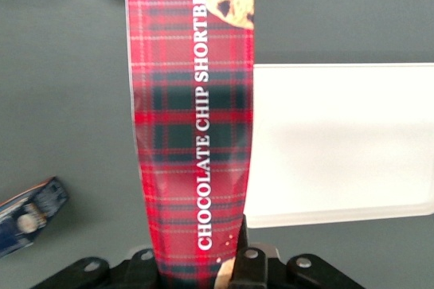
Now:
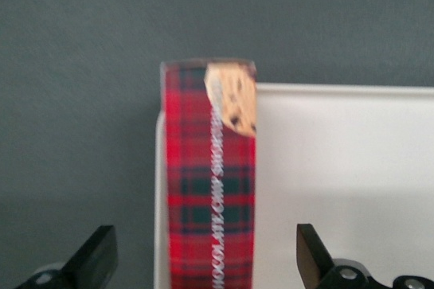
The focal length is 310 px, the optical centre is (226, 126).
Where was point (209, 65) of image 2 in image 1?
moved
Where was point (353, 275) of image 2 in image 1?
on the gripper
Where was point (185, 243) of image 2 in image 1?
moved
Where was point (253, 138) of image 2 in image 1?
moved
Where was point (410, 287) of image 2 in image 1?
on the gripper
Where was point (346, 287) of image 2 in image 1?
on the gripper
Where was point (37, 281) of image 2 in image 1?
on the gripper
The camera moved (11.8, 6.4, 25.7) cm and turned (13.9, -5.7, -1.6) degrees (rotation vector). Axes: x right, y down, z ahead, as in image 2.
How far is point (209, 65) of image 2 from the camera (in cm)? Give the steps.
Same point in image 1: it moved, so can't triangulate
Depth by eye ≈ 12.8 cm
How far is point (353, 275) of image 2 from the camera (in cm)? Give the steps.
Same point in image 1: it moves with the camera, so can't triangulate
Depth by eye ≈ 10.0 cm
